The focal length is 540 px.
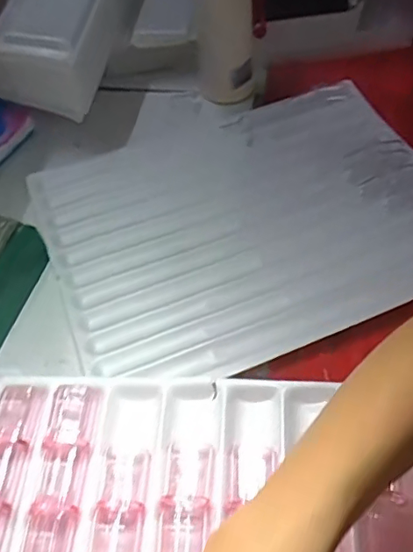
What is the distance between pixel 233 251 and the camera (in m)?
0.520

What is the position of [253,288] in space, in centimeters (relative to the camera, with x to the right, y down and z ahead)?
(4.3, 1.2, 49.0)

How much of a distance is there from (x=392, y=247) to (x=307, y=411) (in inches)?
8.00

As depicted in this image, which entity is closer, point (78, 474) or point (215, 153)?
point (78, 474)

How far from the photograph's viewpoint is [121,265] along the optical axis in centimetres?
52.7

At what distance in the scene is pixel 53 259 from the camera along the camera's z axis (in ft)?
1.768

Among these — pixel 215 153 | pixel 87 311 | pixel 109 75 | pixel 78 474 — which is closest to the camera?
pixel 78 474

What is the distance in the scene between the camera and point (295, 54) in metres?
0.699

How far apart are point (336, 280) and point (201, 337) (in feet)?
0.440

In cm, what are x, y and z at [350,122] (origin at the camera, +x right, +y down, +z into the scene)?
(16.2, -17.1, 61.7)

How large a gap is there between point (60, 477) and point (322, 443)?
185mm

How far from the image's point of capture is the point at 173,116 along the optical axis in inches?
25.99

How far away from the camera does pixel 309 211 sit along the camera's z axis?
543mm

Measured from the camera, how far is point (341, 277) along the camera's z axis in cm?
48.7

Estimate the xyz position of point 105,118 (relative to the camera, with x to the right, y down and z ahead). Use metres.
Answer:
(-0.121, -0.188, 0.682)

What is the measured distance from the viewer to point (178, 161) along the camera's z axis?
0.601 m

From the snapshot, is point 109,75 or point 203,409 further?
point 109,75

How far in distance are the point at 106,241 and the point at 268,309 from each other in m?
0.182

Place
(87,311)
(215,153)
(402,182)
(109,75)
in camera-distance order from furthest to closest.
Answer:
(109,75) → (215,153) → (402,182) → (87,311)

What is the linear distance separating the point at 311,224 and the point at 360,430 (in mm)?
309

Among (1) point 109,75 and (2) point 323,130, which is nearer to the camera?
(2) point 323,130

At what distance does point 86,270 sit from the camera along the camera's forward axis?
0.525 meters

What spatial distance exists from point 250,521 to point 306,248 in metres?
0.329
